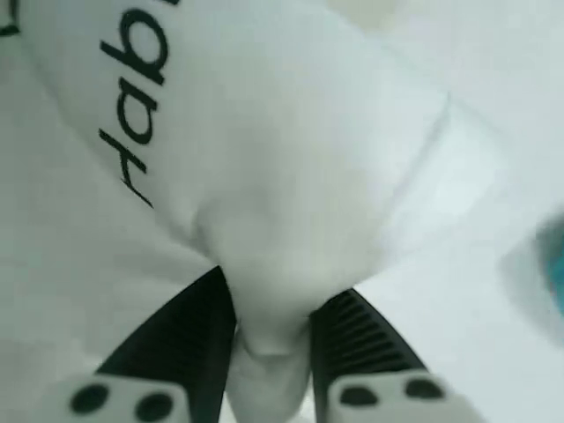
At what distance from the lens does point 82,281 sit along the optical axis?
0.178m

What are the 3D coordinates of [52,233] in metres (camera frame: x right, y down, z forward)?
(-0.093, 0.011, 0.167)

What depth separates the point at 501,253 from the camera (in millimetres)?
159

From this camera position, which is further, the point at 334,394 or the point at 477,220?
the point at 477,220

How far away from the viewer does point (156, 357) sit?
93mm

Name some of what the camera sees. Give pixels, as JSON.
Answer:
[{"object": "white shirt", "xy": [264, 176]}]

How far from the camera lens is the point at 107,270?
0.174 m

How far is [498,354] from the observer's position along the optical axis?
0.184 m

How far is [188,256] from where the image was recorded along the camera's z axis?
169 mm

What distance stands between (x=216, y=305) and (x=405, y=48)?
0.097 meters

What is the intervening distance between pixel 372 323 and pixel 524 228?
87 mm

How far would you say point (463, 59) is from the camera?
4.97 inches

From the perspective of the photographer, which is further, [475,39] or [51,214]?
[51,214]

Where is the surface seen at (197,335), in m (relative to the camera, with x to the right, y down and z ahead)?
(-0.020, 0.033, 0.102)

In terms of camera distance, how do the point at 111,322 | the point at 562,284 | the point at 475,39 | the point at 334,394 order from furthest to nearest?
the point at 111,322
the point at 562,284
the point at 475,39
the point at 334,394

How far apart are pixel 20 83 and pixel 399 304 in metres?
0.168

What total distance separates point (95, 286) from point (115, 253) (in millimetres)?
22

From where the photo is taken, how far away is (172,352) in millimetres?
95
